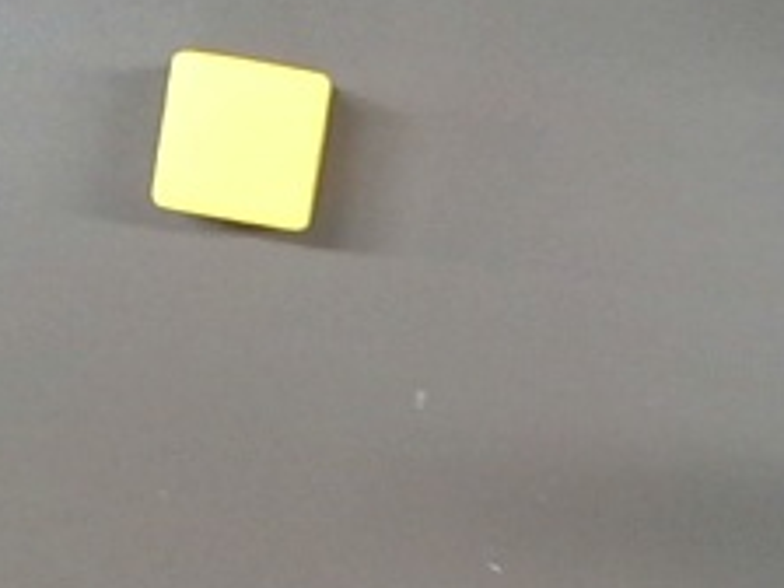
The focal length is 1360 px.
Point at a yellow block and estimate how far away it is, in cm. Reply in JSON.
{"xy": [246, 120], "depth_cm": 42.4}
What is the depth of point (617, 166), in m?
0.472
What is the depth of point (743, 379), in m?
0.480
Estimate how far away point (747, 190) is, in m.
0.472
